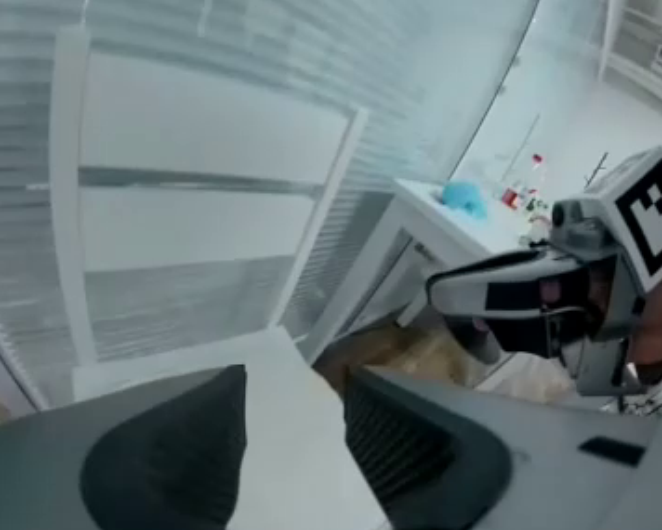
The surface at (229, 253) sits 384 mm from the camera.
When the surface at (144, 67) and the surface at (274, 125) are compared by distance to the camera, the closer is the surface at (144, 67).
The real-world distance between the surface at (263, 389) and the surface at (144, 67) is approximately 482 mm.
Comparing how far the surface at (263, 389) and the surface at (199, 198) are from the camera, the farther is the surface at (263, 389).
